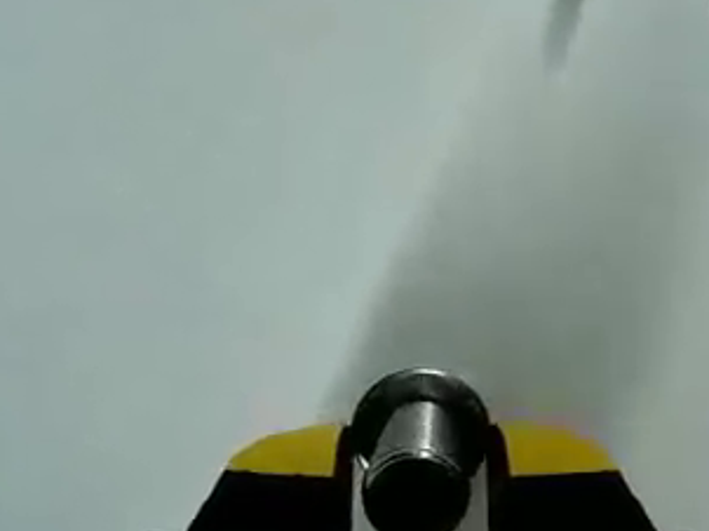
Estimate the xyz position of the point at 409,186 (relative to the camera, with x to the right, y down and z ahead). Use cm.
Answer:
(1.7, -2.5, 15.5)

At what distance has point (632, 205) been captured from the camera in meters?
0.143

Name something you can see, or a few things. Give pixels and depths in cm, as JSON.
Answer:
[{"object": "metal cylinder", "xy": [419, 456], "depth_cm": 8.5}, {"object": "worktop", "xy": [149, 106], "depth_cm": 17.4}]

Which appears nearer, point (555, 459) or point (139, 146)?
point (555, 459)

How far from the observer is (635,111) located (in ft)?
0.477

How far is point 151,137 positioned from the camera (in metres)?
0.172

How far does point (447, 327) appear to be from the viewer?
0.149 metres

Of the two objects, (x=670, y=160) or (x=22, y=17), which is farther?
(x=22, y=17)

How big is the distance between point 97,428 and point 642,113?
22.9cm

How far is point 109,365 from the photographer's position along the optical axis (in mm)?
166

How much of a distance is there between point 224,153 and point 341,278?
60mm

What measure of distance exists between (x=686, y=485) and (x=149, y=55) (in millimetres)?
258

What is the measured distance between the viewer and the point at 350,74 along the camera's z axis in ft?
0.532

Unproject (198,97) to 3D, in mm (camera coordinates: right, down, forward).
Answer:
(-59, -60, 171)

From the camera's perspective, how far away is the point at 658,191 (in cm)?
14.2

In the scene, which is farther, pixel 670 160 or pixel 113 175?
pixel 113 175

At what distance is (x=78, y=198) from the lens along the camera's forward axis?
0.574ft

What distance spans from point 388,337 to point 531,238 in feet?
0.177
